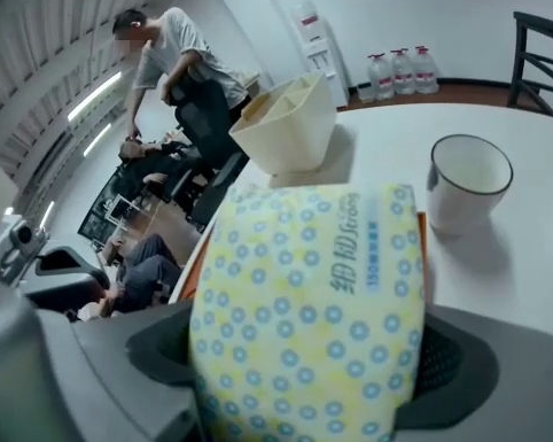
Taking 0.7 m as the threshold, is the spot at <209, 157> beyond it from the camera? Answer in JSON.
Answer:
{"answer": true}
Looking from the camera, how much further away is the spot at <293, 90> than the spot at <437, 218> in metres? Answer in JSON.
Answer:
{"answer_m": 0.17}
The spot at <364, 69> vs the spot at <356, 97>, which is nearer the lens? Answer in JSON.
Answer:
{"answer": "spot at <364, 69>"}
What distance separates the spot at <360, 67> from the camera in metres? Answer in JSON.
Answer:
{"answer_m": 1.48}
